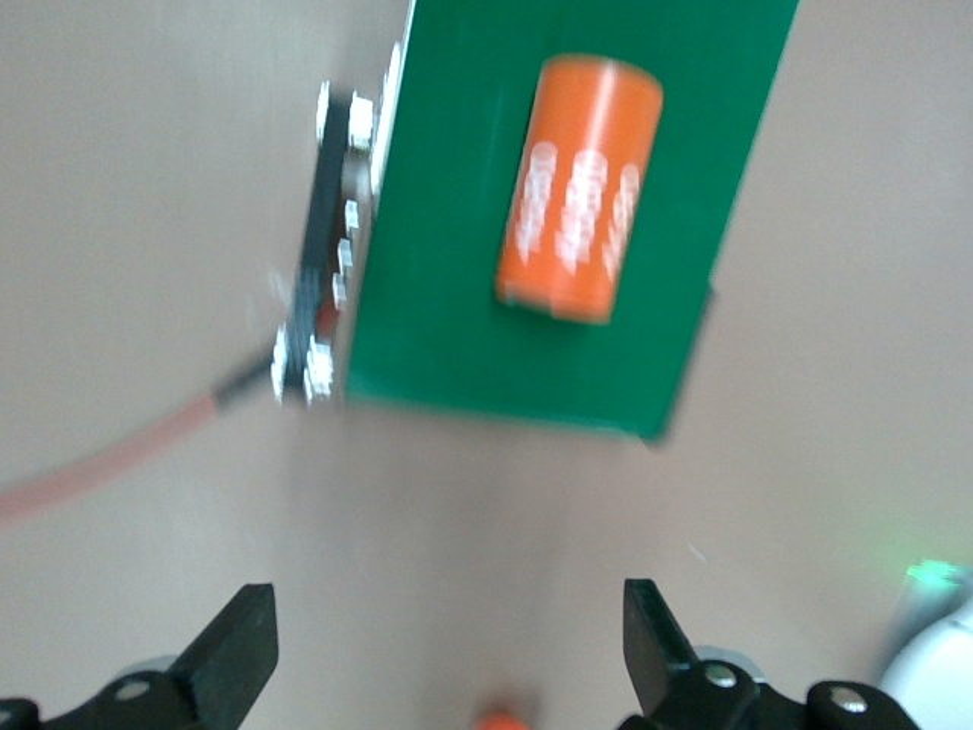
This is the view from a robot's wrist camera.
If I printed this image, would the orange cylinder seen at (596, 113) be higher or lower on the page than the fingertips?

The orange cylinder seen at (596, 113) is higher in the image.

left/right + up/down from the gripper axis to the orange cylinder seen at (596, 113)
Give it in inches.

It's 1.8 inches to the right and 5.8 inches up.

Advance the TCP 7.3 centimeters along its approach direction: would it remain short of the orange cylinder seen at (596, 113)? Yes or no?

No.

